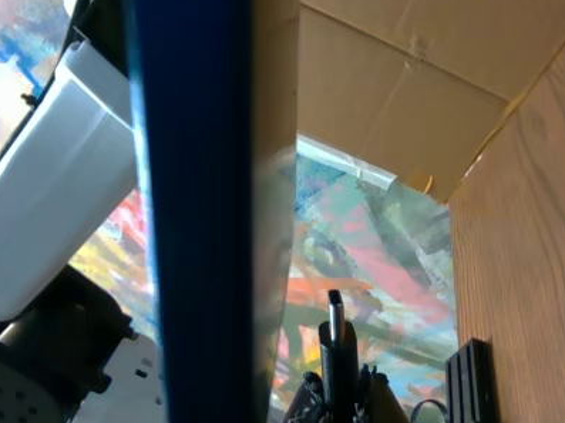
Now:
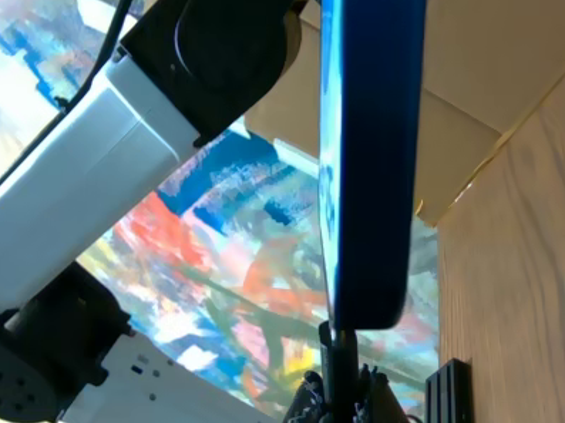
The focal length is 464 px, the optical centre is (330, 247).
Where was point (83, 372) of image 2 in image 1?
[85, 380]
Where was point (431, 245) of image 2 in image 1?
[444, 223]
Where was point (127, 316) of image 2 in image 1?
[128, 319]
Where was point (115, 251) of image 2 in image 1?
[127, 251]
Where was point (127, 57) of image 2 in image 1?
[85, 43]
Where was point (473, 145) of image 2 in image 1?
[480, 116]
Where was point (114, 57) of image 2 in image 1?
[73, 45]
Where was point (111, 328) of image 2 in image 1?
[112, 332]
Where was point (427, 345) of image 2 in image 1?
[447, 325]
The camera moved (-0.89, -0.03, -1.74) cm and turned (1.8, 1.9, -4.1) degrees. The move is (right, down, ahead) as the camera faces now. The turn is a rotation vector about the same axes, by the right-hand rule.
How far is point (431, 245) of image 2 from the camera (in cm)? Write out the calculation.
Match in image 1: (444, 223)
Lens distortion: small
With the camera's turn undone = (444, 223) rotated by (-1.8, -1.9, 4.1) degrees = (429, 245)
Shift in x = 429 - 431 = -2 px, too small to triangulate
Depth by eye ~ 93.1 cm
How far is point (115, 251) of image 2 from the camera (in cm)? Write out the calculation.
Match in image 1: (127, 251)
Lens distortion: small
With the camera's turn undone = (127, 251) rotated by (-1.8, -1.9, 4.1) degrees = (108, 250)
Shift in x = 108 - 115 = -7 px, too small to triangulate
Depth by eye ~ 110.7 cm
